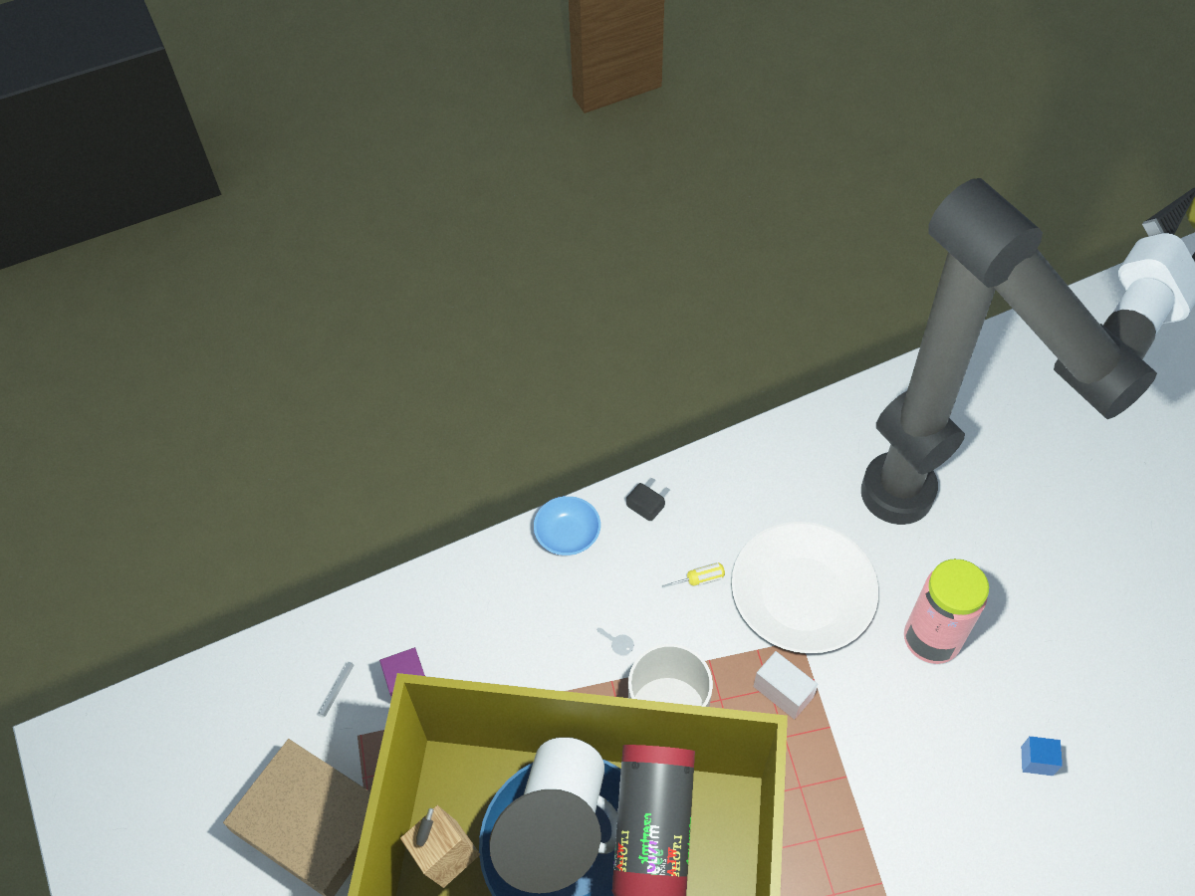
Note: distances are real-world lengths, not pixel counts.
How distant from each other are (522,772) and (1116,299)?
1.024 metres

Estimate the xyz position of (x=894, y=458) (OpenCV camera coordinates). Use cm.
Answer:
(34.0, 1.2, 140.8)

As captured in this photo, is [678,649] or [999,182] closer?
[678,649]

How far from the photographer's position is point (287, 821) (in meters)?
1.261

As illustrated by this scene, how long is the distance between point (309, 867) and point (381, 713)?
18.7 cm

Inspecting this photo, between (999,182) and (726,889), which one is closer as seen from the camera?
(726,889)

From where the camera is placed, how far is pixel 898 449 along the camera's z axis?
137.6 cm

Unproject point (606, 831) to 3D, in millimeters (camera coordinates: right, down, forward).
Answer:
(10, 398, 1278)

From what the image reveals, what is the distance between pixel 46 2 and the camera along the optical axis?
2.487 m

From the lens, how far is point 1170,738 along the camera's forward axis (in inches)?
52.38

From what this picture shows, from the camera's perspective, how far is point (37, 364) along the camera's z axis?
2506 mm

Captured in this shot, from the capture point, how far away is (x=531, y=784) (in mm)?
1187

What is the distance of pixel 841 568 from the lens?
1.438 metres

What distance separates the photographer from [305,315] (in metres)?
2.562

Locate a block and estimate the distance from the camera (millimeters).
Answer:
(1041, 756), 1289 millimeters

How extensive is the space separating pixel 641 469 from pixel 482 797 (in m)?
0.446

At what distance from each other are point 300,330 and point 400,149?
544mm

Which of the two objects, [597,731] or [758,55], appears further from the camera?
[758,55]
